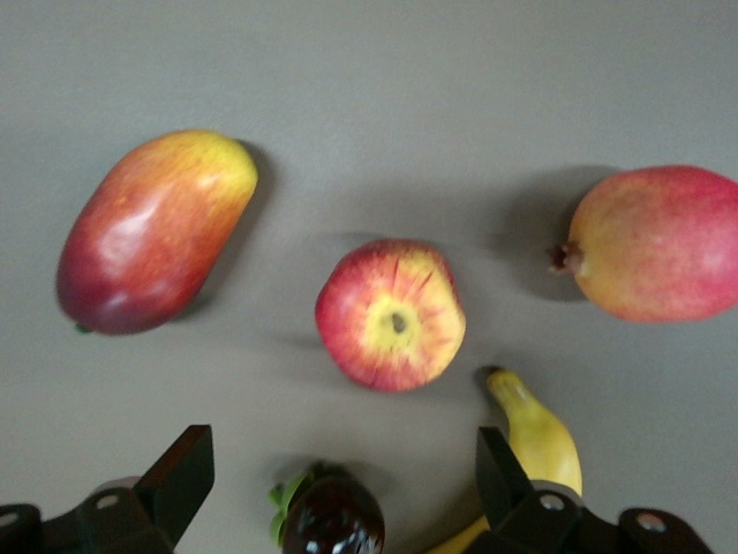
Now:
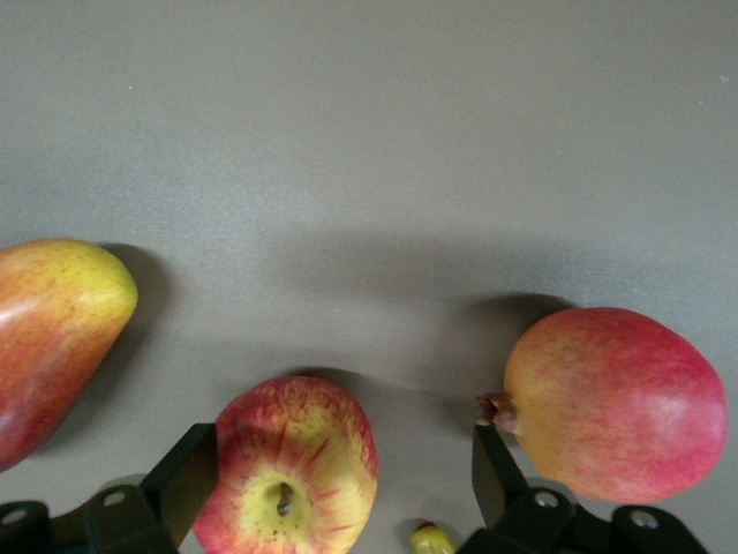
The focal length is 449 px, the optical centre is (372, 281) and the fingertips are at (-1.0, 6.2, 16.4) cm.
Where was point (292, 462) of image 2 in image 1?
[405, 289]
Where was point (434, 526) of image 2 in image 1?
[506, 370]
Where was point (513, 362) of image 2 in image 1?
[579, 214]
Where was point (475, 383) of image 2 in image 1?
[540, 246]
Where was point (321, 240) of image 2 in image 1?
[403, 126]
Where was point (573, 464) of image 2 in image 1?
[634, 286]
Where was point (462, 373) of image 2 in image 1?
[529, 238]
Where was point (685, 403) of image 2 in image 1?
[733, 226]
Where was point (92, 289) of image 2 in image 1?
[228, 166]
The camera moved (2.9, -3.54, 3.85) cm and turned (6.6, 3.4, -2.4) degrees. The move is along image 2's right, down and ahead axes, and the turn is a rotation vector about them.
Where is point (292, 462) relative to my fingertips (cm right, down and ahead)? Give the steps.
Same point in image 1: (405, 289)
Lens distortion: small
Without the rotation = (405, 289) rotated by (-6.6, -3.4, 2.4) degrees = (377, 342)
Disparity in y = 342 - 462 = -120 px
Pixels from centre = 342 - 281 = 61 px
Depth = (focal length * move down - pixels from centre * move ahead) / disparity = (449 * (-3.54) - 61 * 3.85) / (-120) = (-1589.46 - 234.85) / (-120) = -1824.31 / (-120) = 15.2 cm
Right of the camera = (x - centre x) * depth / focal length = (292 - 372) * 15.2 / 449 = -2.7 cm
Down from the camera = (y - centre y) * depth / focal length = (462 - 281) * 15.2 / 449 = 6.1 cm
Offset = (right, down, depth) - fingertips = (-2.7, 6.1, 15.2) - (-1.0, 6.2, 16.4) = (-1.7, -0.1, -1.2) cm
Is that point where the fingertips would close? yes
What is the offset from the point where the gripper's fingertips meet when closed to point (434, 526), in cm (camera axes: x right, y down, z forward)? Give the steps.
Same point in image 1: (506, 370)
Lens distortion: small
Without the rotation = (506, 370) rotated by (-6.6, -3.4, 2.4) degrees = (476, 429)
Disparity in y = 429 - 526 = -97 px
Pixels from centre = 429 - 281 = 148 px
Depth = (focal length * move down - pixels from centre * move ahead) / disparity = (449 * (-3.54) - 148 * 3.85) / (-97) = (-1589.46 - 569.8) / (-97) = -2159.26 / (-97) = 22.3 cm
Right of the camera = (x - centre x) * depth / focal length = (434 - 372) * 22.3 / 449 = 3.1 cm
Down from the camera = (y - centre y) * depth / focal length = (526 - 281) * 22.3 / 449 = 12.2 cm
Offset = (right, down, depth) - fingertips = (3.1, 12.2, 22.3) - (-1.0, 6.2, 16.4) = (4.1, 6.0, 5.9) cm
Is that point where the fingertips would close? no
